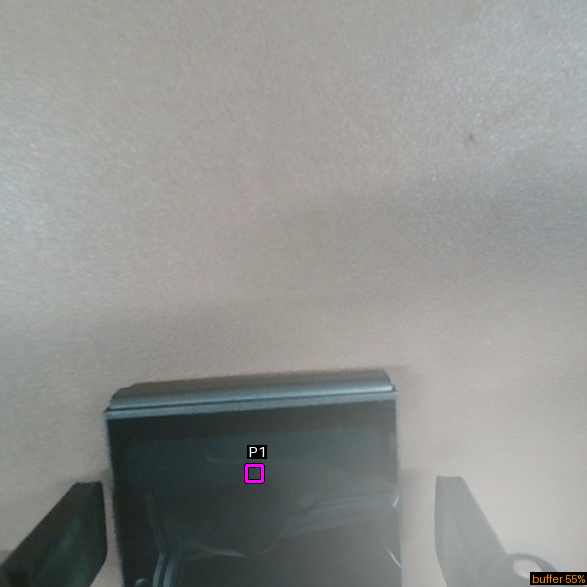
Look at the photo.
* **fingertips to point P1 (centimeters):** 3.0
